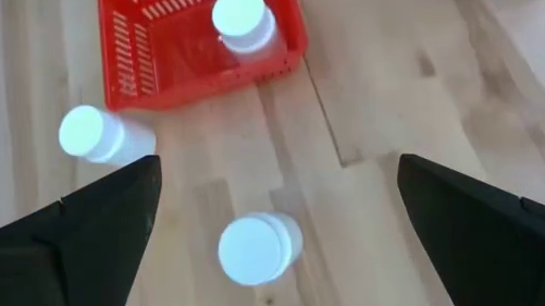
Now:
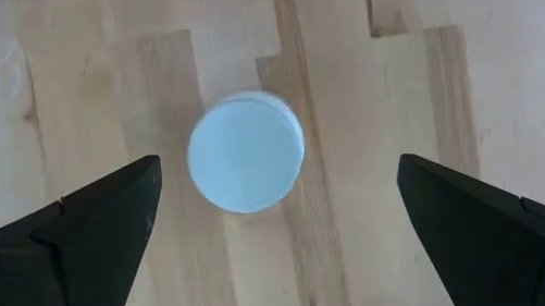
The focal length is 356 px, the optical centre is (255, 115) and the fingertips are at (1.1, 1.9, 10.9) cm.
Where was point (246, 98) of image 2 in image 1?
[249, 215]
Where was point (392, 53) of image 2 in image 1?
[357, 176]
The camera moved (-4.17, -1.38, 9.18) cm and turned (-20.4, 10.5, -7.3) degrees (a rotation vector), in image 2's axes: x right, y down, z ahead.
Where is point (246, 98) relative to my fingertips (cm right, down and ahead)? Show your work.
In image 1: (249, 215)
Lens distortion: small
Corrected for the turn = (249, 215) rotated by (20.4, -10.5, 7.3) degrees = (179, 81)
Disparity in x = 179 − 246 = -67 px
Pixels from centre = 179 − 255 = -76 px
Depth = (focal length × move right − pixels from centre × move ahead) ÷ disparity = (356 × (-4.17) − (-76) × 9.18) ÷ (-67) = (-1484.52 − (-697.68)) ÷ (-67) = -786.84 ÷ (-67) = 11.7 cm
Right of the camera = (x − centre x) × depth ÷ focal length = (246 − 255) × 11.7 ÷ 356 = -0.3 cm
Down from the camera = (y − centre y) × depth ÷ focal length = (98 − 115) × 11.7 ÷ 356 = -0.6 cm
Offset = (right, down, depth) − fingertips = (-0.3, -0.6, 11.7) − (1.1, 1.9, 10.9) = (-1.4, -2.5, 0.8) cm
Would the fingertips close on that exact spot? no
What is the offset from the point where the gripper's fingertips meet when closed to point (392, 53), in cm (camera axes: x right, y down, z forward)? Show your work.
In image 1: (357, 176)
Lens distortion: small
Corrected for the turn = (357, 176) rotated by (20.4, -10.5, 7.3) degrees = (288, 56)
Disparity in x = 288 − 392 = -104 px
Pixels from centre = 288 − 255 = 33 px
Depth = (focal length × move right − pixels from centre × move ahead) ÷ disparity = (356 × (-4.17) − 33 × 9.18) ÷ (-104) = (-1484.52 − 302.94) ÷ (-104) = -1787.46 ÷ (-104) = 17.2 cm
Right of the camera = (x − centre x) × depth ÷ focal length = (392 − 255) × 17.2 ÷ 356 = 6.6 cm
Down from the camera = (y − centre y) × depth ÷ focal length = (53 − 115) × 17.2 ÷ 356 = -3.0 cm
Offset = (right, down, depth) − fingertips = (6.6, -3.0, 17.2) − (1.1, 1.9, 10.9) = (5.5, -4.9, 6.3) cm
Would the fingertips close on that exact spot? no
